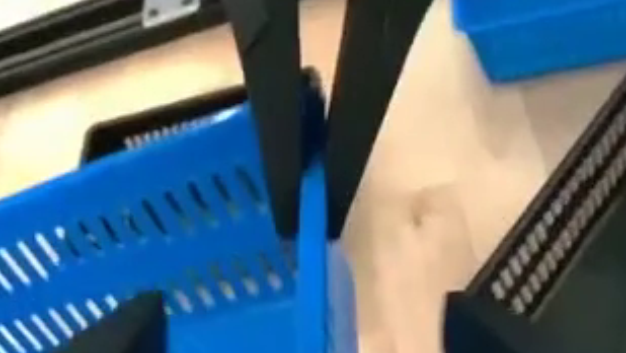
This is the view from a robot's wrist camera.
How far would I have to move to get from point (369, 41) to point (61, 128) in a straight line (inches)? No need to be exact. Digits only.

18

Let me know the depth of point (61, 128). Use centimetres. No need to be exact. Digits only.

53

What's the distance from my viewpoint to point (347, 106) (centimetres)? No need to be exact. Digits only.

13

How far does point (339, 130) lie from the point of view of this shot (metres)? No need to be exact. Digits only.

0.13

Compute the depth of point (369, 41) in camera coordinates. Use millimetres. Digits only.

128

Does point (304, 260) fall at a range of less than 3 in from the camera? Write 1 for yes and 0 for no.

0

